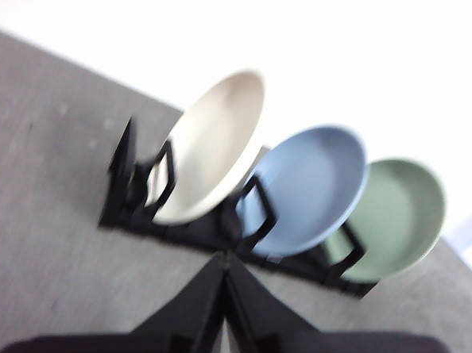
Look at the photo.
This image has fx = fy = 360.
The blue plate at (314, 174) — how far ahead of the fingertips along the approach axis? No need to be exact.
36cm

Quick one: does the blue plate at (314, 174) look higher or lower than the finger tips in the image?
higher

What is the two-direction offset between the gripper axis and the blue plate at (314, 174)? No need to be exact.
12cm right and 8cm down

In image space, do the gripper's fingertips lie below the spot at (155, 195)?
yes

